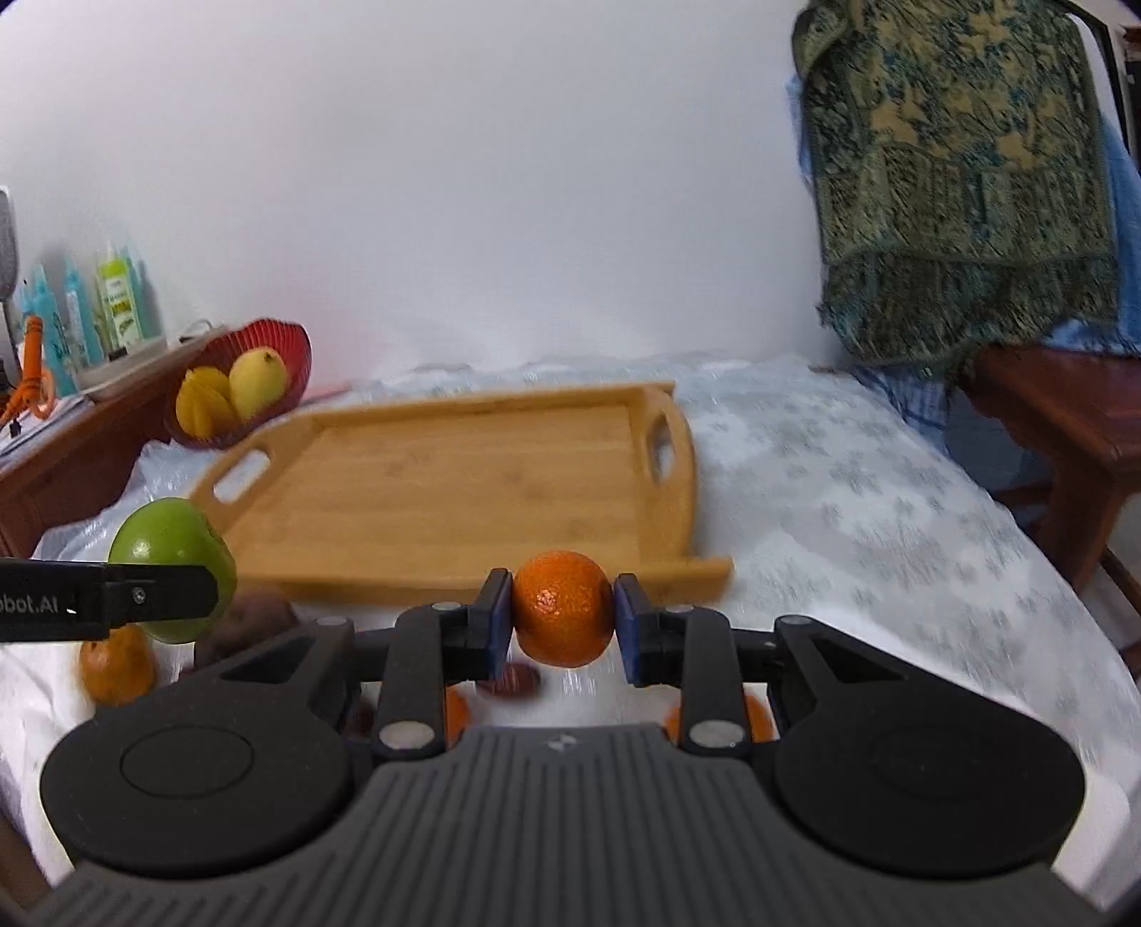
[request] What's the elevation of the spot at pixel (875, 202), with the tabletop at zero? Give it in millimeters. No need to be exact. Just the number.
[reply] 202
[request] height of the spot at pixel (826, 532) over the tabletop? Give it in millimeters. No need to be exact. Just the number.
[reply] 0
